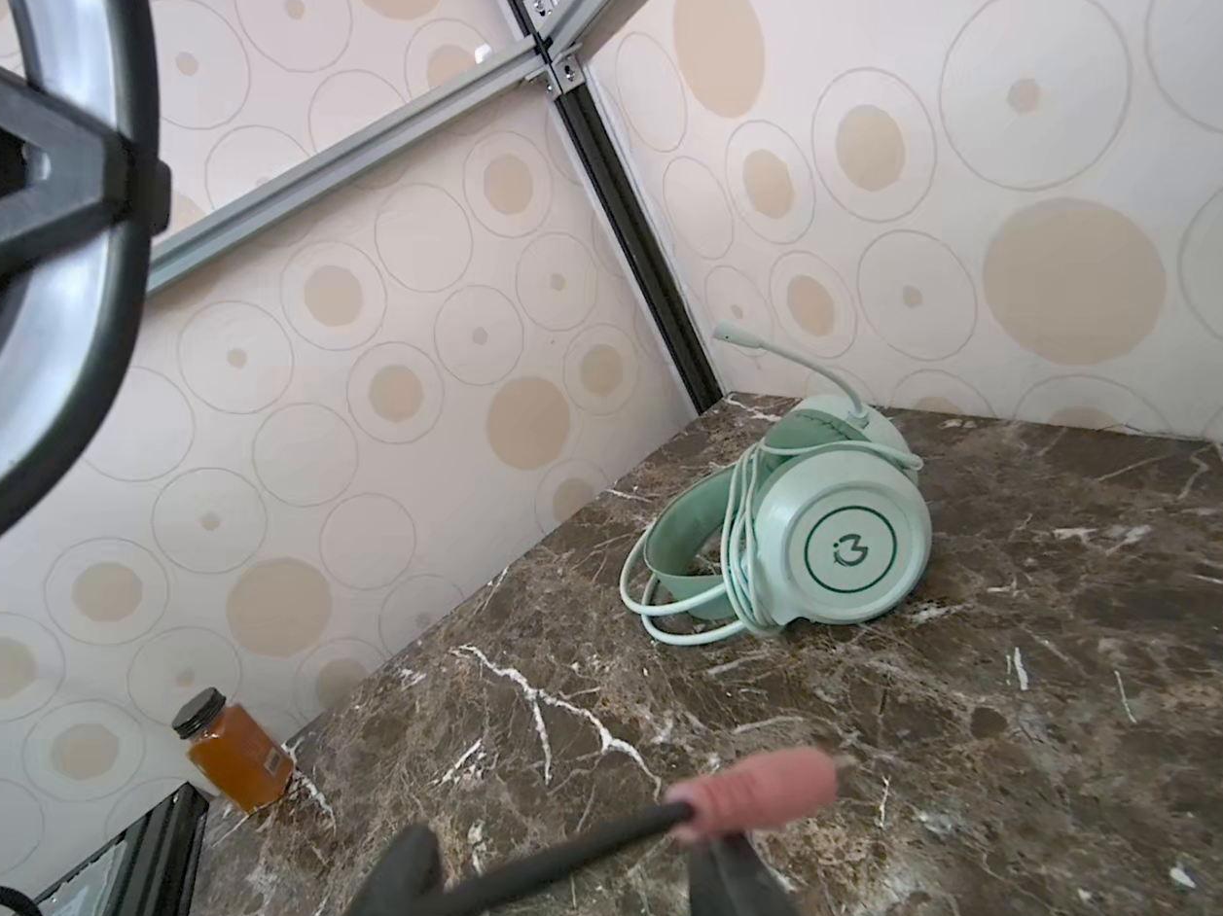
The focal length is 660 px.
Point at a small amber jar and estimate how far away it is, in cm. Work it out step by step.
Pixel: (233, 752)
Opposite edges: (186, 704), (280, 797)
Apparent size = √((280 - 186)² + (797 - 704)²) = 132 px
True size ≈ 11.3 cm
Depth = focal length · true size / apparent size = 660 · 11.3 / 132 = 56.5 cm
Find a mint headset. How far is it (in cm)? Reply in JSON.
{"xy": [817, 516], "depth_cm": 37.5}
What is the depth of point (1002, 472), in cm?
44.6
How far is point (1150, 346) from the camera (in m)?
0.390
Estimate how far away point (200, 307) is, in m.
0.640
